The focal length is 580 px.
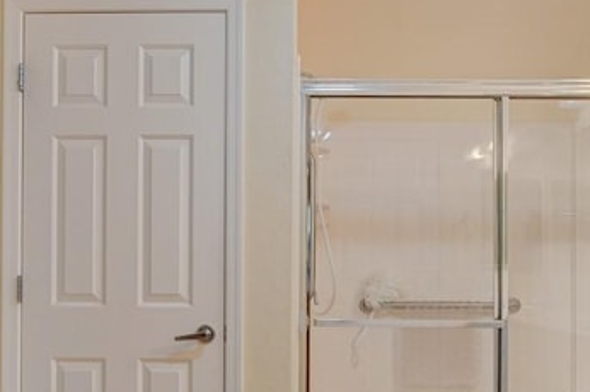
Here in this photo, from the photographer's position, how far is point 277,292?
204 cm

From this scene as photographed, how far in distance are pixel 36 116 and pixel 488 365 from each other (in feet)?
6.81

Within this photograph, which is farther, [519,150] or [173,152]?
[519,150]

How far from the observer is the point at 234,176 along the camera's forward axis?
205cm

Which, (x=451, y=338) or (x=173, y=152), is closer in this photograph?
(x=173, y=152)

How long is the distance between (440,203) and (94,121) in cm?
162

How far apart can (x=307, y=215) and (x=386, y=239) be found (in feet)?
2.44

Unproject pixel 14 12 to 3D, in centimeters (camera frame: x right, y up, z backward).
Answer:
(-100, 64, -209)

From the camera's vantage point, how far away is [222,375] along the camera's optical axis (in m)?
1.99

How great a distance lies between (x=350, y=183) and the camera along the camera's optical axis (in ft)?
8.97

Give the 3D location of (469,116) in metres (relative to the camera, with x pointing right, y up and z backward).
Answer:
(0.74, 0.33, -2.54)

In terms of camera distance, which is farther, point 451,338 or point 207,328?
point 451,338

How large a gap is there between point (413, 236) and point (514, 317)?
59 centimetres

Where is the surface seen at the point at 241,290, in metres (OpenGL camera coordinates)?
(-0.19, -0.34, -2.01)

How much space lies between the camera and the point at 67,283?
2.01m

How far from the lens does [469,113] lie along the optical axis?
251 cm

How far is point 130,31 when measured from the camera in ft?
6.90

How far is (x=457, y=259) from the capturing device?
2677 mm

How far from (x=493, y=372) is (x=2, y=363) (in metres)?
1.90

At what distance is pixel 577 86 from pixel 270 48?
1158 mm

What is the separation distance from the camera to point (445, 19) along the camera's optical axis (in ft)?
10.4
